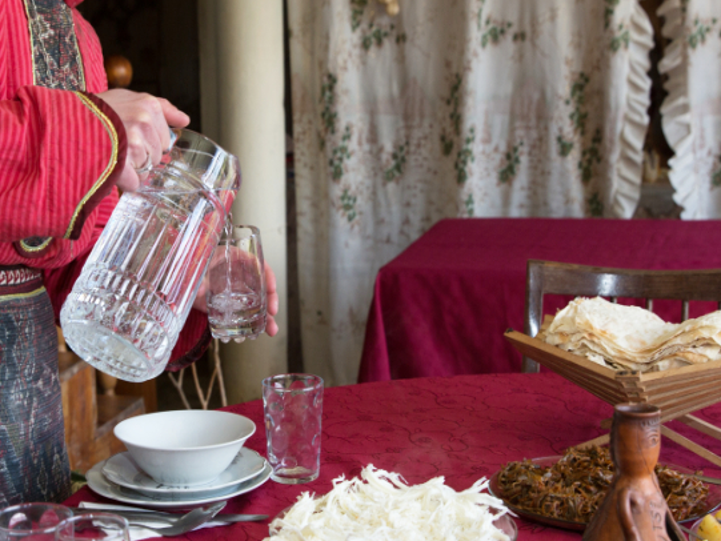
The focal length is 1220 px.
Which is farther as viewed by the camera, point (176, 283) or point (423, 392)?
point (423, 392)

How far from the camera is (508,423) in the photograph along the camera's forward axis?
174 cm

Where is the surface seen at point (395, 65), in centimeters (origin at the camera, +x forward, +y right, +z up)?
(450, 12, 75)

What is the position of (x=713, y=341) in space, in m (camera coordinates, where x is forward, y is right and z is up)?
(1.68, 0.47, -0.09)

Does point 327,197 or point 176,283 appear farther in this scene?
point 327,197

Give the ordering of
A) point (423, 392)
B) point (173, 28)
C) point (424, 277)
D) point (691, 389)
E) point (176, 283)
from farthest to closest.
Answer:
point (173, 28), point (424, 277), point (423, 392), point (691, 389), point (176, 283)

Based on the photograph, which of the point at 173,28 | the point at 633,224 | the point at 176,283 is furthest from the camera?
the point at 173,28

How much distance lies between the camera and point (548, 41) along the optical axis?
4.25 metres

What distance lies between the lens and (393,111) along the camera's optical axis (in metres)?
4.52

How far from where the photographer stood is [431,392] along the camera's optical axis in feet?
6.18

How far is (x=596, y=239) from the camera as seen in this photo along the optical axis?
3.46 meters

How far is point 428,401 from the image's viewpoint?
6.01 ft

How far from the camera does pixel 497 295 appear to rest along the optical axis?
9.89 ft

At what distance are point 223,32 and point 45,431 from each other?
2954 mm

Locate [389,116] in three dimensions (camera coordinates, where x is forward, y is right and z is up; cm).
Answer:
(452, 10, 57)

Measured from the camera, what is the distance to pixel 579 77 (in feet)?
13.9

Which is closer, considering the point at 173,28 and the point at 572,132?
the point at 572,132

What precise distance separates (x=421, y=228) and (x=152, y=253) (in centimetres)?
336

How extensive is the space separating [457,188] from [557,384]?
8.22 feet

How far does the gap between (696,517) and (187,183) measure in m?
0.64

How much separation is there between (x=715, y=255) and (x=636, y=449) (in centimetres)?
224

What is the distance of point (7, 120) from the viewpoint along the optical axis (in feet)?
3.80

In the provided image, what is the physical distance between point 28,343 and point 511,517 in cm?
57
